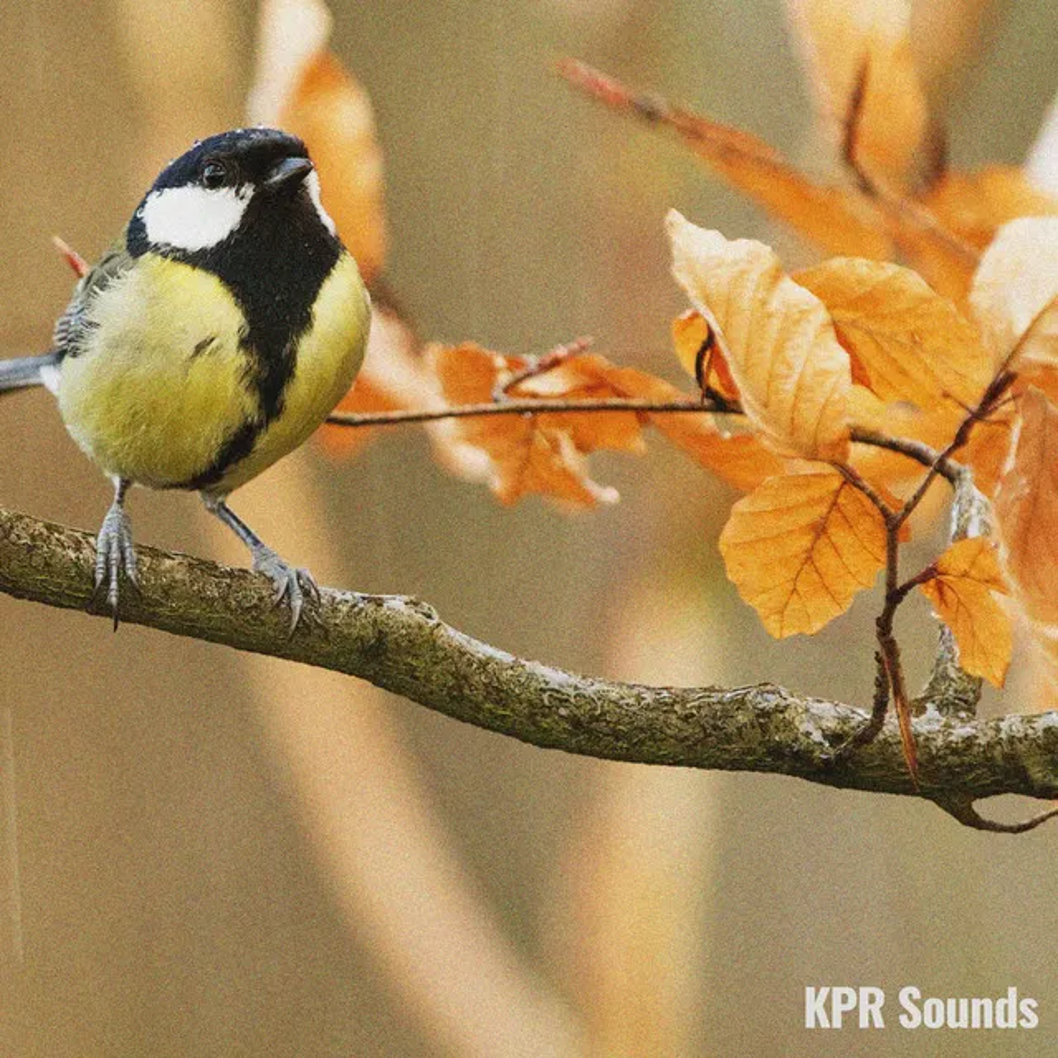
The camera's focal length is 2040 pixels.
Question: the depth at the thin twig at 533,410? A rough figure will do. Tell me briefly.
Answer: The distance between the lens and the thin twig at 533,410 is 14 inches.

